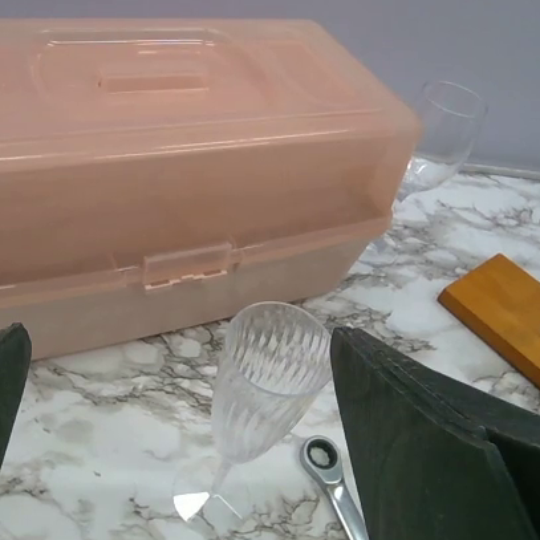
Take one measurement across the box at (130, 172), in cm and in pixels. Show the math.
Actual span ≈ 26.5 cm
Edge pixels: (130, 20), (130, 338)
Span in the image = 338 - 20 = 318 px
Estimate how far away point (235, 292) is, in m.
0.463
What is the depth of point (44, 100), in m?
0.343
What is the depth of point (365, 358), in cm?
11.9
